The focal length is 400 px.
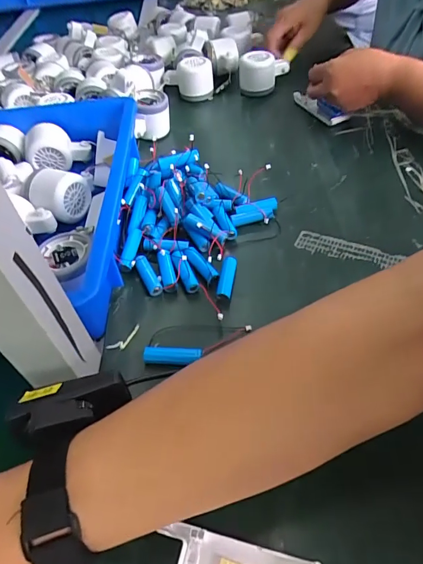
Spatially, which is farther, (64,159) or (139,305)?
(64,159)

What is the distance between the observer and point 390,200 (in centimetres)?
46.8

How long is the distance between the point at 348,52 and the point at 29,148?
0.436 metres

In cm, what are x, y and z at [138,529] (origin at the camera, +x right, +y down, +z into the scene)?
(-3.6, 12.3, 19.9)

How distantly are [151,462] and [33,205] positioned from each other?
0.352 metres

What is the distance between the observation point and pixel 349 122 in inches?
22.85

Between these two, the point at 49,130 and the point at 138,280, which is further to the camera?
the point at 49,130

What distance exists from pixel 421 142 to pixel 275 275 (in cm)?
31.6

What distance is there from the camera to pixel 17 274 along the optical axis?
0.715 feet

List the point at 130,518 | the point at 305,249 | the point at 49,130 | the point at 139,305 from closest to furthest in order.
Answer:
the point at 130,518
the point at 139,305
the point at 305,249
the point at 49,130

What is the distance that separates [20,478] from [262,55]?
25.99 inches

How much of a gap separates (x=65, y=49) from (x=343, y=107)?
582mm

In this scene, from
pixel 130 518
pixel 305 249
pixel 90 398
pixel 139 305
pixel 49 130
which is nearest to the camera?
pixel 130 518

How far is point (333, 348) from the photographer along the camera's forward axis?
20.9cm

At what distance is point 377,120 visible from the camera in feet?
1.933

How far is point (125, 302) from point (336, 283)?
20.6 cm

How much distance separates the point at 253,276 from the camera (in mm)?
401

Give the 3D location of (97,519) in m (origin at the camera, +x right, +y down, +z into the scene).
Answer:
(-0.054, 0.113, 0.189)

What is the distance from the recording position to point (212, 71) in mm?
699

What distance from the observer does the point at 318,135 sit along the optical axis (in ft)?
1.863

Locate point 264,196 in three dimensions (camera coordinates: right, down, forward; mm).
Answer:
(64, -103, 477)

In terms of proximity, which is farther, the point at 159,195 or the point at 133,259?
the point at 159,195

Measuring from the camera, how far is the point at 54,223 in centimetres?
44.0
